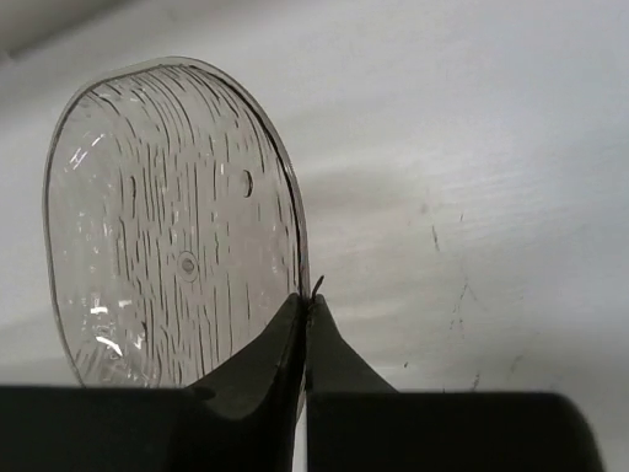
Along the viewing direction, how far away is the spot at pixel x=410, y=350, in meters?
0.251m.
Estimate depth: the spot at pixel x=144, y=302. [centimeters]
17.8cm.
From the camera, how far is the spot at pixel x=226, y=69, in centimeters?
30.2cm.
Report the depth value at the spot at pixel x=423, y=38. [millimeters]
253mm.
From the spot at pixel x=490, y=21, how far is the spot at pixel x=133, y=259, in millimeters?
203mm.
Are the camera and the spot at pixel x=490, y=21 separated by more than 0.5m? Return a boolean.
False
